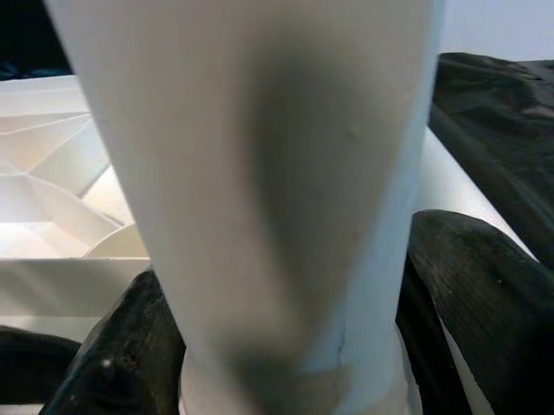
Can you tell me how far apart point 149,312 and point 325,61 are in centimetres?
5.1

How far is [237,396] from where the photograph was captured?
62 mm

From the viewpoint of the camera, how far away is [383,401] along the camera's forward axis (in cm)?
7.0

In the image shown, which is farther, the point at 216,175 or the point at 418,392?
the point at 418,392

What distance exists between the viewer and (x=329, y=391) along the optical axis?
6.2 cm

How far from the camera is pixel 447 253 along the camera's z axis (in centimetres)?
7.2

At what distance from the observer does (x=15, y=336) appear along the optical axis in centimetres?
10.0

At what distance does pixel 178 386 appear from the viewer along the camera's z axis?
0.210 feet

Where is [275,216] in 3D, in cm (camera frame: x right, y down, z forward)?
(0.0, 0.2, 5.7)

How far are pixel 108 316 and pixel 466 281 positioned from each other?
0.230 feet

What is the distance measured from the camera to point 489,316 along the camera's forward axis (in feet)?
0.203

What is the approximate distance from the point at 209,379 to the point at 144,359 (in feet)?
0.041

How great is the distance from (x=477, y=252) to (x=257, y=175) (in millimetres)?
46

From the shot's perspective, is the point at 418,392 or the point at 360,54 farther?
the point at 418,392

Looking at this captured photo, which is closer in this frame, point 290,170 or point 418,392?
point 290,170

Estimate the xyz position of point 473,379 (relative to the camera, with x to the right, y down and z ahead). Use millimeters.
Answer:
(39, 35, 69)

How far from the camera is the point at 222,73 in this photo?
45 mm

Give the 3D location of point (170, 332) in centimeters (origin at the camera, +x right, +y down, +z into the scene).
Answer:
(-2.0, 2.4, 6.4)

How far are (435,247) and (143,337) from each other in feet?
0.201

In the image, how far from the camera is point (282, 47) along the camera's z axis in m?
0.044
